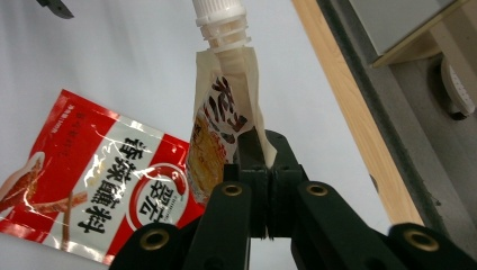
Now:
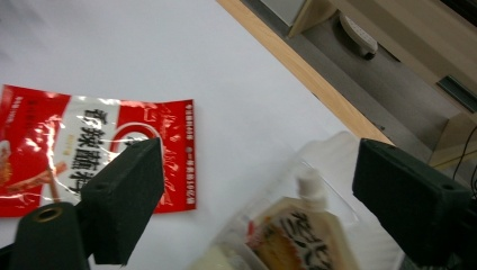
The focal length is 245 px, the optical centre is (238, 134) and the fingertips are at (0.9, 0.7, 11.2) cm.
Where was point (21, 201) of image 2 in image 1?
[36, 224]
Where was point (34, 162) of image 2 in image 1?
[59, 185]
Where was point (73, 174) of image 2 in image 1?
[90, 208]
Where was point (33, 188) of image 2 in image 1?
[49, 213]
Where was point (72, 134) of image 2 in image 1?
[104, 162]
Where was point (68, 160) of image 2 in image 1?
[90, 191]
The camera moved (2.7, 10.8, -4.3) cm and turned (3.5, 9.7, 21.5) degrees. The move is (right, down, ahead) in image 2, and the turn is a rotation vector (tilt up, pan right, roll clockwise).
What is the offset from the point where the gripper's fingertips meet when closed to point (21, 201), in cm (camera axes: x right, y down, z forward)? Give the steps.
In image 1: (36, 224)
Lens distortion: small
Without the rotation = (36, 224) rotated by (-3.5, -9.7, -21.5) degrees = (10, 349)
Shift in y = 349 - 201 = 148 px
Pixels from centre = 349 - 134 = 215 px
Depth = (focal length · move down - pixels from centre · move ahead) / shift = (245 · 10.8 - 215 · (-4.3)) / 148 = (2646 - (-924.5)) / 148 = 3570.5 / 148 = 24.1 cm
Right of the camera ≈ -21.5 cm
Down from the camera ≈ 6.7 cm
Offset = (right, down, depth) - fingertips = (-21.5, 6.7, 24.1) - (0.9, 0.7, 11.2) = (-22.4, 6.0, 12.9) cm
Between the fingers? no
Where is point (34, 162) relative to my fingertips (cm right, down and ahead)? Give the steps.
In image 1: (59, 185)
Lens distortion: small
Without the rotation = (59, 185) rotated by (-3.5, -9.7, -21.5) degrees = (23, 292)
Shift in y = 292 - 162 = 130 px
Pixels from centre = 292 - 134 = 158 px
Depth = (focal length · move down - pixels from centre · move ahead) / shift = (245 · 10.8 - 158 · (-4.3)) / 130 = (2646 - (-679.4)) / 130 = 3325.4 / 130 = 25.6 cm
Right of the camera ≈ -21.5 cm
Down from the camera ≈ 2.9 cm
Offset = (right, down, depth) - fingertips = (-21.5, 2.9, 25.6) - (0.9, 0.7, 11.2) = (-22.4, 2.2, 14.4) cm
Between the fingers? no
